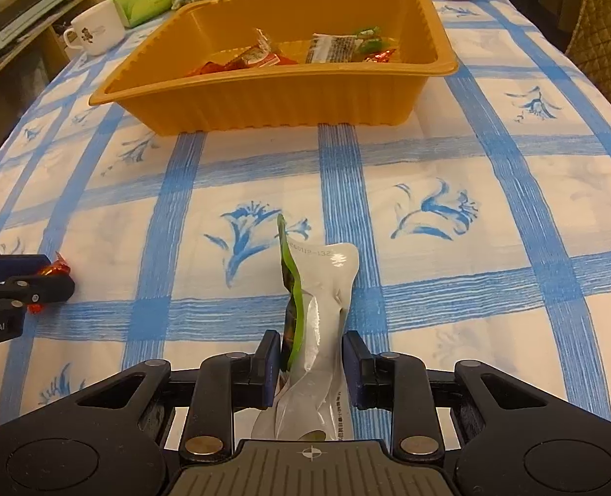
the point at (95, 163) range from camera = 30.3 cm
the candy at (57, 265) range from camera = 21.6 cm
the point at (292, 92) range from camera = 23.5 cm
